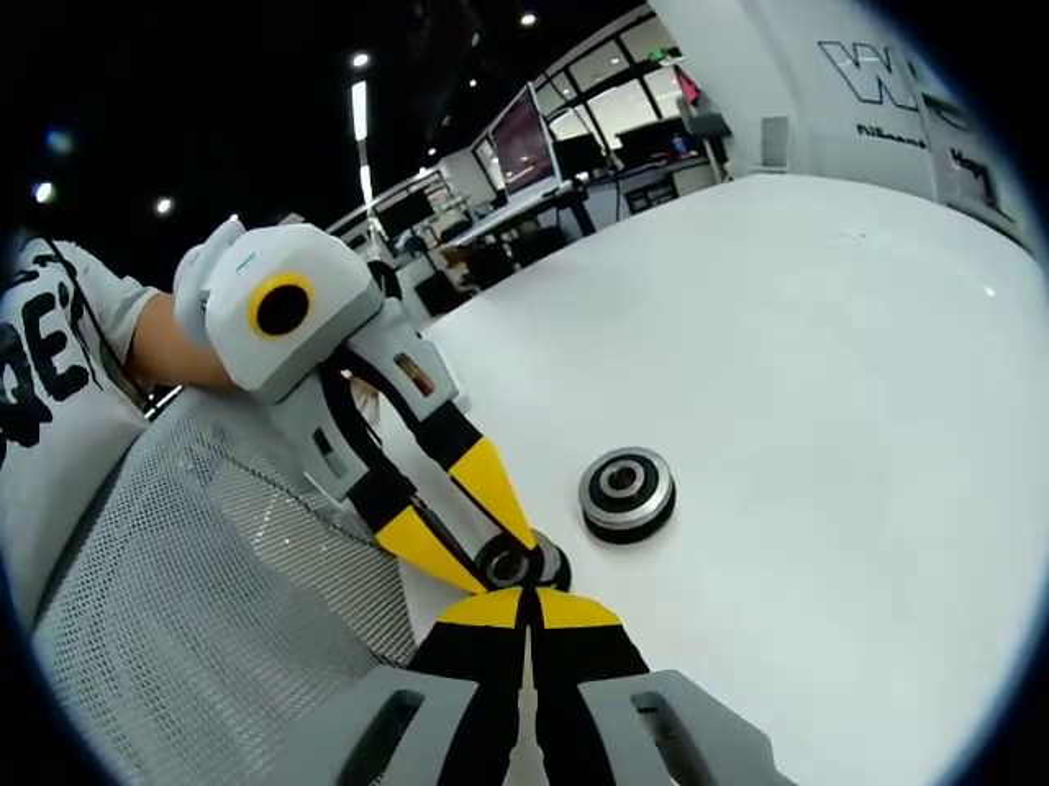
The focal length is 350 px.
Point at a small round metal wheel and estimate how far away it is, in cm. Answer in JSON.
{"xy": [628, 495], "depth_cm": 13.5}
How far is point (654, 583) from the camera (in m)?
0.121
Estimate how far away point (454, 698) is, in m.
0.046
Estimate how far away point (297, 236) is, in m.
0.096
